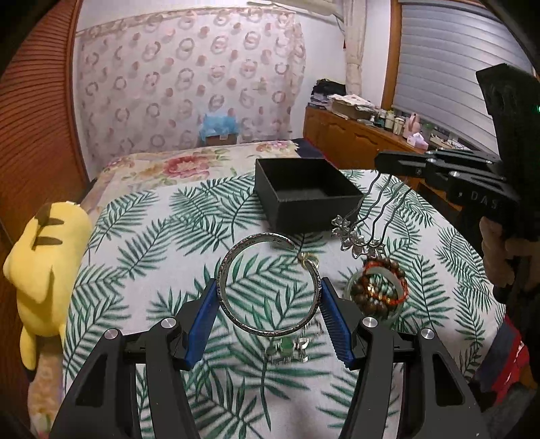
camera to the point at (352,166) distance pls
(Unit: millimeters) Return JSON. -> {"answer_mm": 1667}
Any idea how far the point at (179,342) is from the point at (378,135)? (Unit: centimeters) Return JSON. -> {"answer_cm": 171.9}
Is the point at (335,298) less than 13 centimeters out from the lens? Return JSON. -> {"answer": true}
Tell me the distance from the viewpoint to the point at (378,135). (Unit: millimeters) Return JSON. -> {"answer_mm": 1325}
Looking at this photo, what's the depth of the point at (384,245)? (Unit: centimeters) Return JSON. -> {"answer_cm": 27.6}
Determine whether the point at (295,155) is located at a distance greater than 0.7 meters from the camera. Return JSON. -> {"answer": true}
